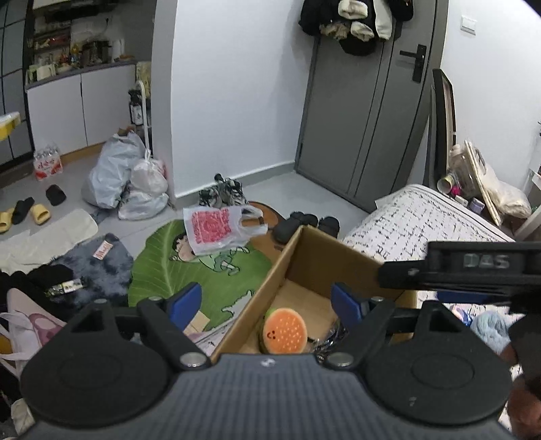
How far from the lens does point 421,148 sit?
3.594ft

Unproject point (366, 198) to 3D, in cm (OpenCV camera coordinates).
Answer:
(60.7, -16.8, 146.5)

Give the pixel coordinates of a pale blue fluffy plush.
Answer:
[492, 330]

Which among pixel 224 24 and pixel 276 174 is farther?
pixel 276 174

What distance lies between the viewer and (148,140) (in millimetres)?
1194

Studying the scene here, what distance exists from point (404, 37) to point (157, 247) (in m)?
1.594

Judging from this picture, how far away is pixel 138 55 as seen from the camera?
161.6cm

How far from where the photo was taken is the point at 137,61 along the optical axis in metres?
1.565

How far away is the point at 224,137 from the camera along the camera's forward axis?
49.06 inches

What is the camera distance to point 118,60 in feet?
4.989

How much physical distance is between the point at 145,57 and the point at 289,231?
190.1 centimetres

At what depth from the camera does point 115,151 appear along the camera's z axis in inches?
42.98

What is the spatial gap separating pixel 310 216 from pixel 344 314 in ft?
3.800

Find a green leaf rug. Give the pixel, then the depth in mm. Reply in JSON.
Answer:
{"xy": [189, 257], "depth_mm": 989}

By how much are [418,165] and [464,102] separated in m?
0.445

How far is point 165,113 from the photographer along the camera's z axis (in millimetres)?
994

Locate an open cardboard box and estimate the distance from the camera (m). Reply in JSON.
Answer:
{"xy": [306, 252], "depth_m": 0.304}

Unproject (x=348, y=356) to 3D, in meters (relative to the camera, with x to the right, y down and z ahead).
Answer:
(0.022, 0.036, 0.061)

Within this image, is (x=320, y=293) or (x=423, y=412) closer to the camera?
(x=423, y=412)

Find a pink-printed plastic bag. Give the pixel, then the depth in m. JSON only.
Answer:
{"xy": [216, 230], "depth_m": 1.048}
